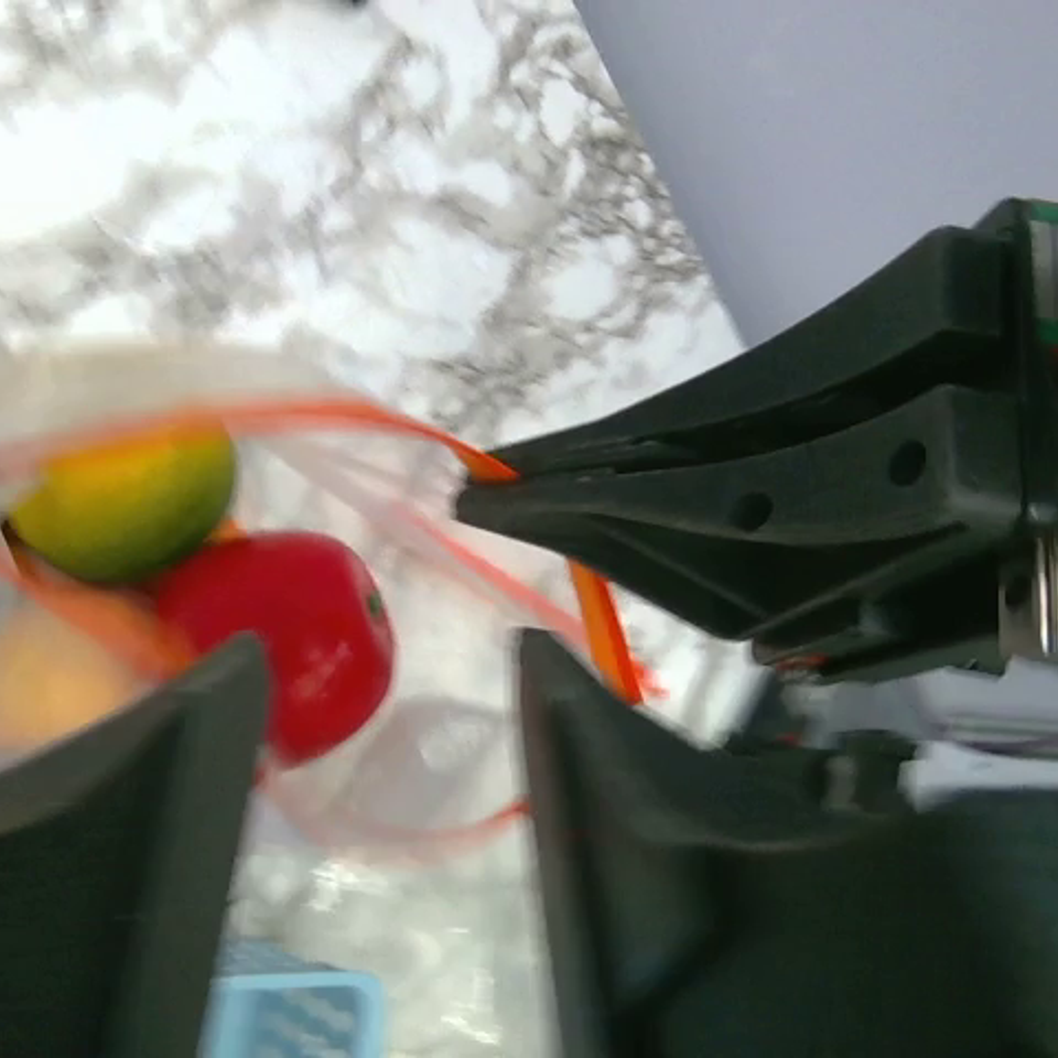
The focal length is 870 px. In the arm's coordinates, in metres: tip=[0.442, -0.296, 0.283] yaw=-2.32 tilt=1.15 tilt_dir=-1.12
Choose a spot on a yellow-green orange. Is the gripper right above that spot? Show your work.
Yellow-green orange: pixel (111, 516)
Going straight down, the gripper lands at: (12, 660)
Error right in the image ≈ 0.000 m
Error up in the image ≈ 0.044 m
Image right, in the arm's axes = (cos(yaw), sin(yaw)) = (cos(-2.32), sin(-2.32)) = (-0.681, -0.732)
Image up, in the arm's axes = (-sin(yaw), cos(yaw)) = (0.732, -0.681)
Move = error right × image right + error up × image up = 0.000 × (-0.681, -0.732) + 0.044 × (0.732, -0.681) = (0.032, -0.030) m
Target = tip + move = (0.442, -0.296) + (0.032, -0.030) = (0.474, -0.326) m
Length of the move = √(0.032² + (-0.030)²) = 0.044 m
Lined up (within 0.02 m)? 0.044 ≥ 0.02, so no
